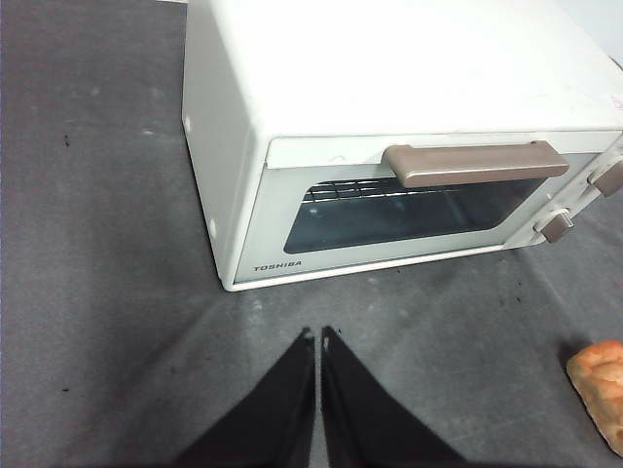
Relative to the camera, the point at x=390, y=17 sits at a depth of 33 centimetres.
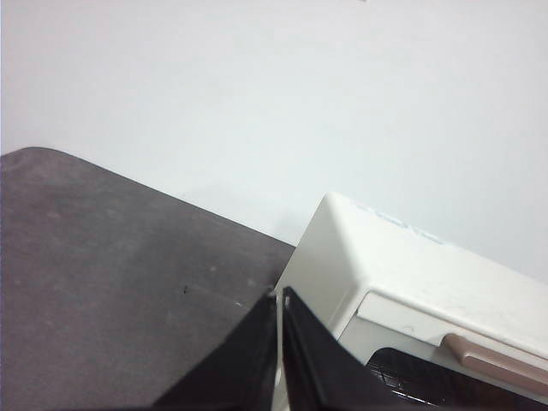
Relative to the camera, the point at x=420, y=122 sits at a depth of 69 centimetres.
